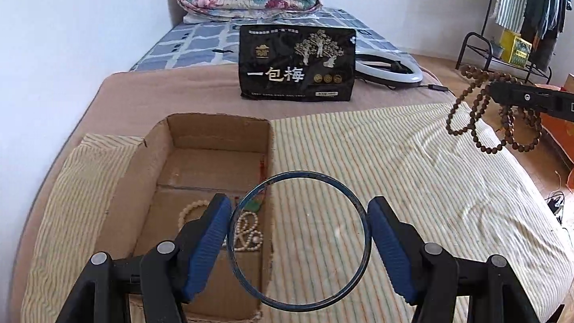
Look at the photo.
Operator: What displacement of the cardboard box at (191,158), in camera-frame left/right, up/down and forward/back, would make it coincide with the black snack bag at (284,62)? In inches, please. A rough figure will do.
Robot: right by 5 inches, then up by 7 inches, then forward by 5 inches
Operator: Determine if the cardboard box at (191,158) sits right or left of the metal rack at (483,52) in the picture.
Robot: left
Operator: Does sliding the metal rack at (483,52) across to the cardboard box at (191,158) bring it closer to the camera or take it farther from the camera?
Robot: closer
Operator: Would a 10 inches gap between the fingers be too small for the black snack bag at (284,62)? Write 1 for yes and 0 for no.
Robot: 0
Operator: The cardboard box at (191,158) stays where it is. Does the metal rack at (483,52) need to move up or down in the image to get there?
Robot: down
